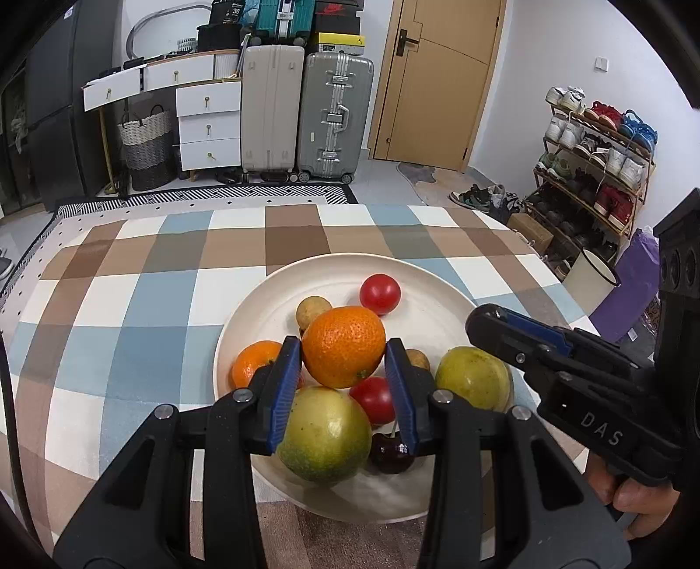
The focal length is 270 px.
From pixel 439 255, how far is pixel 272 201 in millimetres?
1303

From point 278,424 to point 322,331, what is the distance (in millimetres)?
59

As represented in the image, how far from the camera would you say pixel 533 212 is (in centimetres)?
151.4

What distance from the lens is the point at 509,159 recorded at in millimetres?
1910

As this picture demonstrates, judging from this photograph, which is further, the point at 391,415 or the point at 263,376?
the point at 391,415

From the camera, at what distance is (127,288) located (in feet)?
0.763

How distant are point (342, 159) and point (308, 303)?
1557mm

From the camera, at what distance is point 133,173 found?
1.371 metres

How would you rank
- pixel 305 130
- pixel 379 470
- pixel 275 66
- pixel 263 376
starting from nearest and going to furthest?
pixel 263 376 < pixel 379 470 < pixel 275 66 < pixel 305 130

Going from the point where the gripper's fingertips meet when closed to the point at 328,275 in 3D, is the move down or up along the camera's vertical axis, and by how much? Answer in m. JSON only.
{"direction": "up", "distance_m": 0.034}

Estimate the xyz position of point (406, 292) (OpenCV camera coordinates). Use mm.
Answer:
(66, 18, 269)

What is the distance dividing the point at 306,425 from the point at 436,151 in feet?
8.630

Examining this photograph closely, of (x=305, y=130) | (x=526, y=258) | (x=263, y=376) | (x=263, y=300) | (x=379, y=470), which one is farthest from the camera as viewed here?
(x=305, y=130)

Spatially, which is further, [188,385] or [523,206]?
[523,206]

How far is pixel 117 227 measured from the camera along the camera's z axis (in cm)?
30.4

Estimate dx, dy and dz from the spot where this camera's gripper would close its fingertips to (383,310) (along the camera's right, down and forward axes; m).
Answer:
(0.038, -0.002, 0.109)

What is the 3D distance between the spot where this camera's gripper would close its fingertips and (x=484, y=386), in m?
0.105

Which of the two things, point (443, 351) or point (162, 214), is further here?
point (162, 214)

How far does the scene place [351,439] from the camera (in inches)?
4.72

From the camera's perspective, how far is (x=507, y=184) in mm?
1995

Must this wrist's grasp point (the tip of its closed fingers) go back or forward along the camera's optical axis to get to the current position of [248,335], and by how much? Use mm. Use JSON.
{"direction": "forward", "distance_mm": 73}

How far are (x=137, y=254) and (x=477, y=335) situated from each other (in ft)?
1.204

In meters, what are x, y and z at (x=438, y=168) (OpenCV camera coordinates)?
(0.951, -1.045, 2.394)

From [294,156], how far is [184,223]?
1.378 m

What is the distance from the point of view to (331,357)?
12.4 centimetres

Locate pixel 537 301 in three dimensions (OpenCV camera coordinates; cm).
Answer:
(28.3, 3.9, 31.3)

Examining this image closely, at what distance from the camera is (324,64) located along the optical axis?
1.152 m
